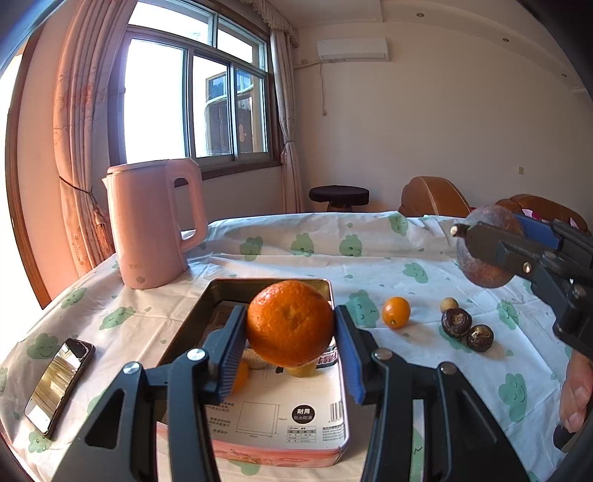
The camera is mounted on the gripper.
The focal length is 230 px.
Which is farther out, the surface at (164, 348) or the surface at (174, 302)?

surface at (174, 302)

Out of the surface at (300, 394) and the surface at (357, 284), which one is the farther away?

surface at (357, 284)

Tell me how far into the scene the surface at (194, 88) sits, measured from the camera. (Unit: inches) Roughly is fine.

47

I'm wondering how far the surface at (419, 159) is from the surface at (300, 394). (Unit: inches) Roughly is fine.

102

Give me the depth of the surface at (419, 159). (Unit: inches) Roughly is fine.

79

